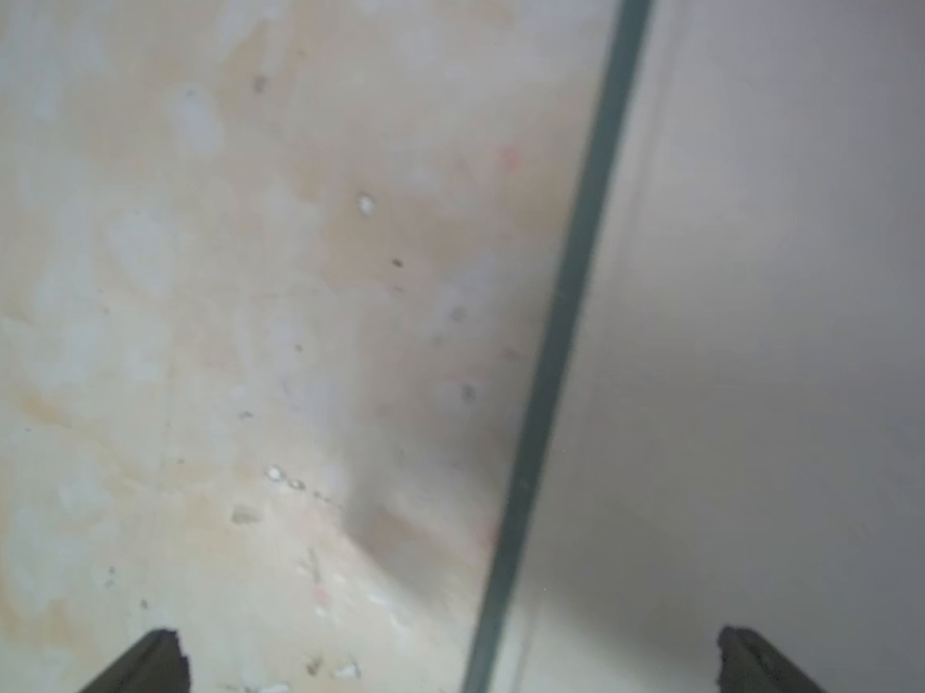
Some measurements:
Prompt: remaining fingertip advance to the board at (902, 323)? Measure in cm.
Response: 2.2 cm

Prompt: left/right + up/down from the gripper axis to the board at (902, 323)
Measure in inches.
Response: right 3.1 in, up 1.8 in

